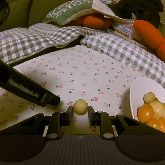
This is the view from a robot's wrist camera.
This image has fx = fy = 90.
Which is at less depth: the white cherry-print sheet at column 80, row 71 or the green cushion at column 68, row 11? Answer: white cherry-print sheet
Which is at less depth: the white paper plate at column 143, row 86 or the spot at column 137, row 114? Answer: spot at column 137, row 114
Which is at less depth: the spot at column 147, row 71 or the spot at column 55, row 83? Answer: spot at column 55, row 83
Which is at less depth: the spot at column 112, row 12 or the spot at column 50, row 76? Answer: spot at column 50, row 76
